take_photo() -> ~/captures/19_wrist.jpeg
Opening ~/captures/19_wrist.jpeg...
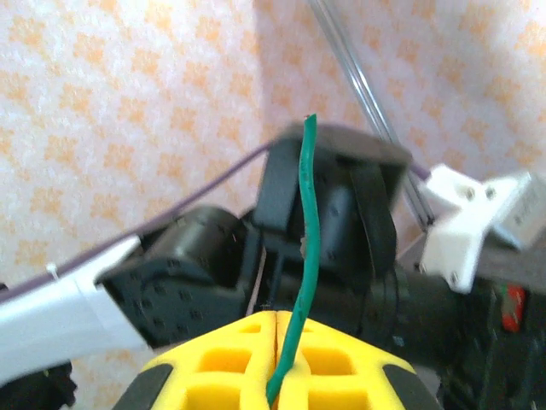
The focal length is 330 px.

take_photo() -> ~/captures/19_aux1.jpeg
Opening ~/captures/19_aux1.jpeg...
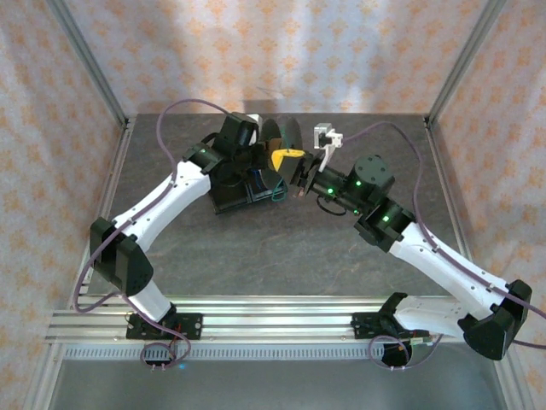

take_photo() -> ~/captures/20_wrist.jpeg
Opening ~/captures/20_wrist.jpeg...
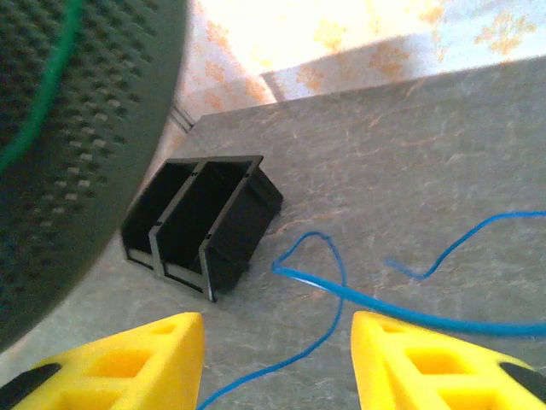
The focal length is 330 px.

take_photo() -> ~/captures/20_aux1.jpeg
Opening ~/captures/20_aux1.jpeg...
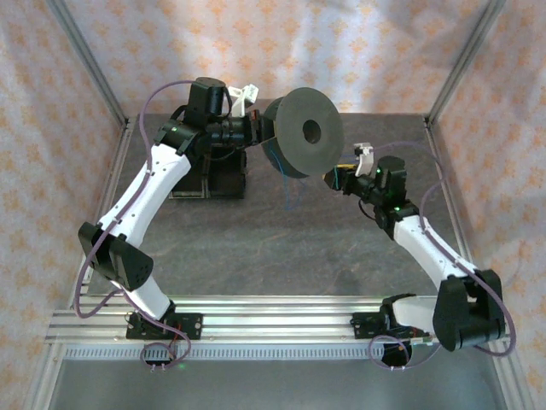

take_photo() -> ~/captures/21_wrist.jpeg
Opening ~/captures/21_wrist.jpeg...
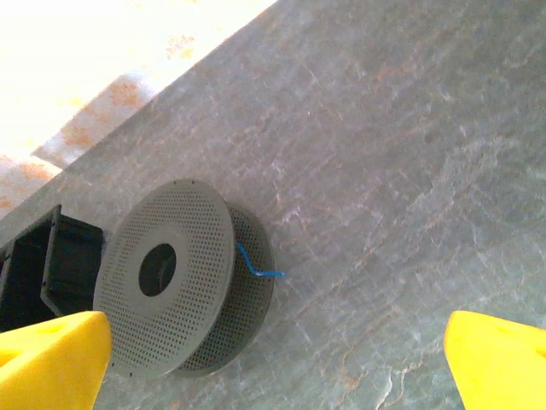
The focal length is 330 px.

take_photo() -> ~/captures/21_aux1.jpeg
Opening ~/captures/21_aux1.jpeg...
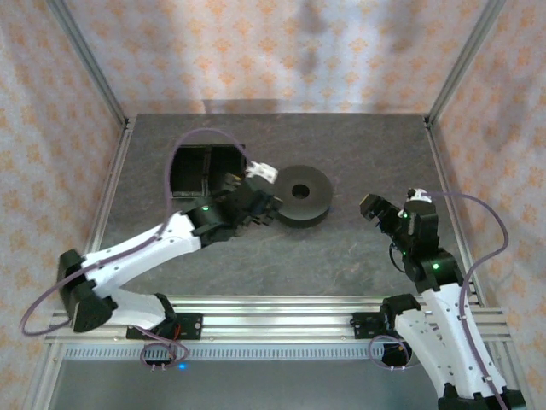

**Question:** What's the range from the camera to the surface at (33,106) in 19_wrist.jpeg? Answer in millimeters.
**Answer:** 566

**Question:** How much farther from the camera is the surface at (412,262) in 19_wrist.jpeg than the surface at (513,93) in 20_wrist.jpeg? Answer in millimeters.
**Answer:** 387

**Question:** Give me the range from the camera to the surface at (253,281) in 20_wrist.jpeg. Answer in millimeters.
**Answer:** 406

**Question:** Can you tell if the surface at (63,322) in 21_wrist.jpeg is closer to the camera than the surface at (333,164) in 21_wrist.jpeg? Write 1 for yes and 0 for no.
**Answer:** 1

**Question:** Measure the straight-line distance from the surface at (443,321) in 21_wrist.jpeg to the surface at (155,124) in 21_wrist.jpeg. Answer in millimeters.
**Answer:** 525

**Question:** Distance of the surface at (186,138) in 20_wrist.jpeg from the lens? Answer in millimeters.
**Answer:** 815

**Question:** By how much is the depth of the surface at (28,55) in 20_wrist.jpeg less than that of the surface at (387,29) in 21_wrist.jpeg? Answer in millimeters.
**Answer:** 314

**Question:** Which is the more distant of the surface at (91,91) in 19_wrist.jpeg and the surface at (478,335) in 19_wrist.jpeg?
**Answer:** surface at (91,91) in 19_wrist.jpeg

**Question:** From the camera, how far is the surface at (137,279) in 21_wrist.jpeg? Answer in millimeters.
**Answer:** 343

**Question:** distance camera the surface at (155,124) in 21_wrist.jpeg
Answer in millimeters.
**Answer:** 582

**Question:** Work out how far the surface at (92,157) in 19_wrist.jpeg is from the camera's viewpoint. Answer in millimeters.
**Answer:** 606

